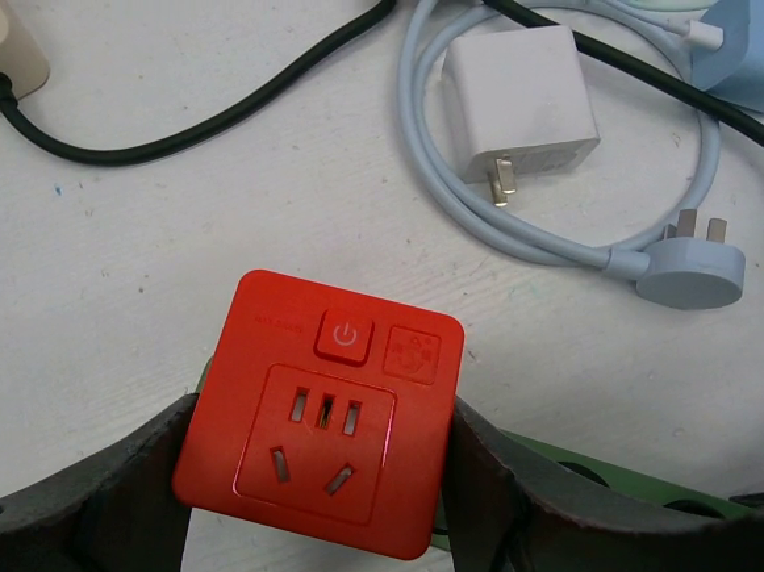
Planning a pinch grasp on the red adapter plug at (318, 437): how wide is it? [inches] Round it. Number only.
Answer:
2
Planning a pinch grasp on the white charger at (514, 86): how wide is it? [inches] Round it. Number only.
Answer:
2
what depth is the white charger at (514, 86) at
[inches] Round it. Number only.
Answer:
8
